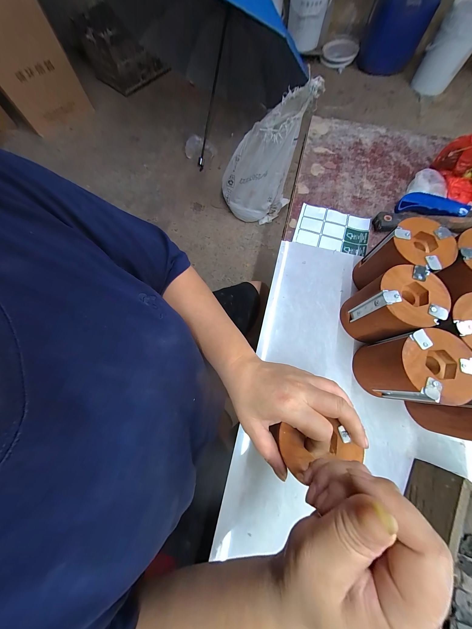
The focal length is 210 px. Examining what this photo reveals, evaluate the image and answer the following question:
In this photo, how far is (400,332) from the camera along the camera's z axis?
0.251 meters

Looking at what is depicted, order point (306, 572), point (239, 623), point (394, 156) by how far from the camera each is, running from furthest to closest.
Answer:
point (394, 156) > point (239, 623) > point (306, 572)

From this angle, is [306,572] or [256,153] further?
[256,153]

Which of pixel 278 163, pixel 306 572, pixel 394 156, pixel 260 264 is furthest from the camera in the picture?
pixel 260 264

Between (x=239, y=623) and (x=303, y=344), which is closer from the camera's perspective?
(x=239, y=623)

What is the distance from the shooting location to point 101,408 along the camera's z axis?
0.144 metres

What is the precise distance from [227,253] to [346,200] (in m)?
0.813

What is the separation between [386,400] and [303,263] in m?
0.247

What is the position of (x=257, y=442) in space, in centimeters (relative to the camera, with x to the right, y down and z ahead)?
(2.1, 12.2, 19.9)

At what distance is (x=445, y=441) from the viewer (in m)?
0.287

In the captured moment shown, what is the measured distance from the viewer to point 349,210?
1.411 feet

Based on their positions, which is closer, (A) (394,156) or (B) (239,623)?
(B) (239,623)

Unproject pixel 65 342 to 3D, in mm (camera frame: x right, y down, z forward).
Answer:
(-106, 18, 128)

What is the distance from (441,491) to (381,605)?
0.220 m

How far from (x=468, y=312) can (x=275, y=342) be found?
230mm

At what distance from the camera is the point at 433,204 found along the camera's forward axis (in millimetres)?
407

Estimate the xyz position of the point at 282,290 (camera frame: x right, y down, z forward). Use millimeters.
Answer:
(80, -40, 352)

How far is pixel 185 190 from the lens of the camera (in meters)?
1.471

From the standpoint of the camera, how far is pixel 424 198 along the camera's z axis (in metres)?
0.411

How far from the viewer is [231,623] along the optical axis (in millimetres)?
132

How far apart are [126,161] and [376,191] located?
1.718 metres

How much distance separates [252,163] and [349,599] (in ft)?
4.263

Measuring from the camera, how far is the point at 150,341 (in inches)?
7.12
